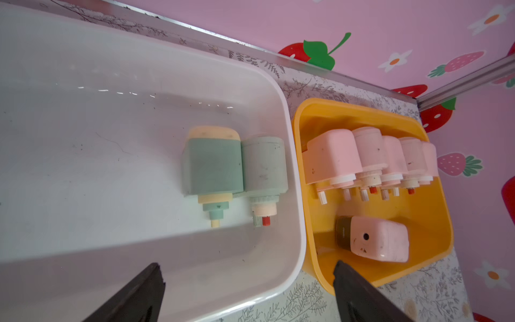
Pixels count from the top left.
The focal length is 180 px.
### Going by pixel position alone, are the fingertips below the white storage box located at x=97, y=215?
Yep.

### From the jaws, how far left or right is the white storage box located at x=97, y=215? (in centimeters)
Left by 16 centimeters.

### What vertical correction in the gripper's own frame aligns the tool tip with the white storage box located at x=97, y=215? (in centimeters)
Down by 4 centimeters.

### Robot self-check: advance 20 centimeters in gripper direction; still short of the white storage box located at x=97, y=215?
Nope.

